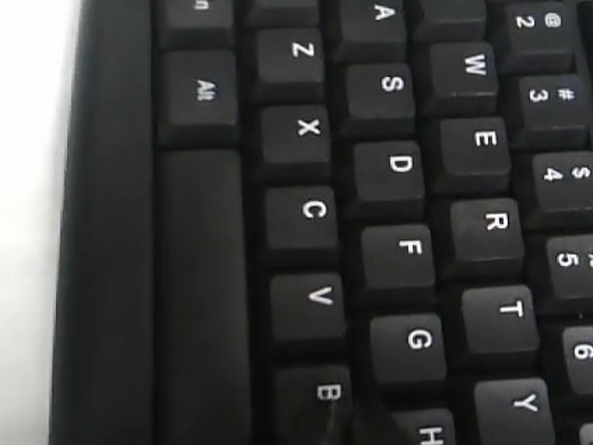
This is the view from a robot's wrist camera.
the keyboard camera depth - 15 centimetres
